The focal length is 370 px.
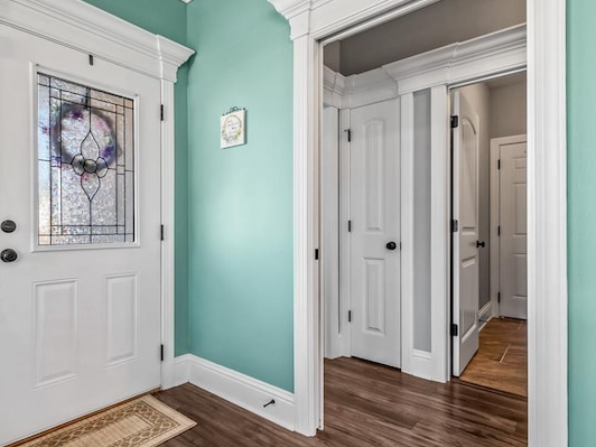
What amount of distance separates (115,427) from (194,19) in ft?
8.61

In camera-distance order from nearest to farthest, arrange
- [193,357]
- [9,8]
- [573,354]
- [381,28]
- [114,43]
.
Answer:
1. [573,354]
2. [9,8]
3. [114,43]
4. [193,357]
5. [381,28]

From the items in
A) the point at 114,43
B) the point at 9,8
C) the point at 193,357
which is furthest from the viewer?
the point at 193,357

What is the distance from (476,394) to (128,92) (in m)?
2.95

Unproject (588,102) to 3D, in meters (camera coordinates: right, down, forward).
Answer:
(0.94, -0.39, 1.26)

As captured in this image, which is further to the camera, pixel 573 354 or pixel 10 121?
pixel 10 121

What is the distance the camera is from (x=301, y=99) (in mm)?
1958

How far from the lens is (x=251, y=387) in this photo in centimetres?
219

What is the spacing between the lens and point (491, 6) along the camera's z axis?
9.26ft

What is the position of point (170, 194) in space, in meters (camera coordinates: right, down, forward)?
(-0.87, -0.20, 2.46)

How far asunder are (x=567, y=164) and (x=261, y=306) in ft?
5.21

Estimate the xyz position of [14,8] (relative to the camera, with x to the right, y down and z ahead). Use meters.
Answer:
(-1.42, -1.07, 1.76)

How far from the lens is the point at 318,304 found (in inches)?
79.3

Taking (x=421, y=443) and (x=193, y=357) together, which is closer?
(x=421, y=443)

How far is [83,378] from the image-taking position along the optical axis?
2029 millimetres

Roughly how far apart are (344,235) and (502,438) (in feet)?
5.59

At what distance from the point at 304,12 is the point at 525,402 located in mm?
2642

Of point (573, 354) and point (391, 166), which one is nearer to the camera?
point (573, 354)

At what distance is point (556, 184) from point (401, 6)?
102 cm

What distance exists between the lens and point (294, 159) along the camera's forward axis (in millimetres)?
1998

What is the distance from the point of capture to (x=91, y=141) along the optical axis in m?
2.08

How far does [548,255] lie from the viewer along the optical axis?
4.30ft

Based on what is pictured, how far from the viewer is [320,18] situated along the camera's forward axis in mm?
1905
